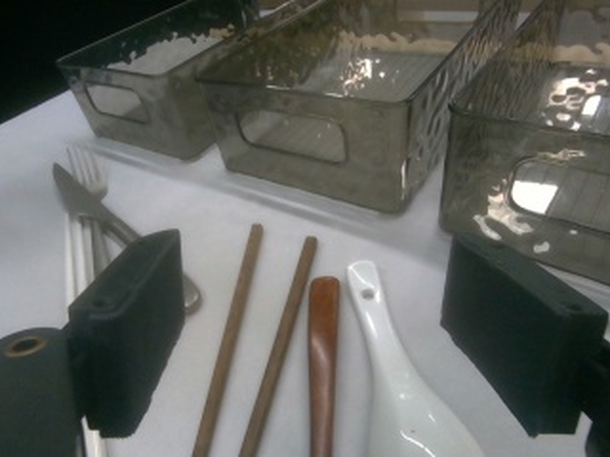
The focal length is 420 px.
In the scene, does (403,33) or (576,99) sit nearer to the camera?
(576,99)

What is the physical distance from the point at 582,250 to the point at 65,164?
1.319 ft

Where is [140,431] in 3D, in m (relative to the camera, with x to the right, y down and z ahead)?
(-0.074, 0.091, 0.180)

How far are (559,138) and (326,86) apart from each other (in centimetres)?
27.5

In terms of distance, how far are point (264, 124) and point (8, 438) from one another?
25.9cm

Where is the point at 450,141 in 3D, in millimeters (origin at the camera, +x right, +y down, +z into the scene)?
(71, -42, 208)

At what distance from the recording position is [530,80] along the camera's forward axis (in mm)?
328

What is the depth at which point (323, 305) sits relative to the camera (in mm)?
210

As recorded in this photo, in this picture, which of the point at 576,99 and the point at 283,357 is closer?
the point at 283,357

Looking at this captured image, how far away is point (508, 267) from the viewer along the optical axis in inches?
3.25

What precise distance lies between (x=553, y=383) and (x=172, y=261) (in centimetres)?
7.3

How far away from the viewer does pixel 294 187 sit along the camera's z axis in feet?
0.971

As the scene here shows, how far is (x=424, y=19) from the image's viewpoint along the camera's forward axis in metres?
0.428

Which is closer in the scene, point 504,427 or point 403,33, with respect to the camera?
point 504,427

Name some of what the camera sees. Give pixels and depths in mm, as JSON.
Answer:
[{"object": "wooden spoon", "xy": [325, 351], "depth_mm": 190}, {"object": "brown chopsticks", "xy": [233, 322], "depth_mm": 215}, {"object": "white spoon", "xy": [397, 391], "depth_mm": 179}]

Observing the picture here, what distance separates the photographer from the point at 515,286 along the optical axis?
7.8 cm

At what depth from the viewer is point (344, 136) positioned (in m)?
0.240

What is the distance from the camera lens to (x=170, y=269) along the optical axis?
0.085 metres
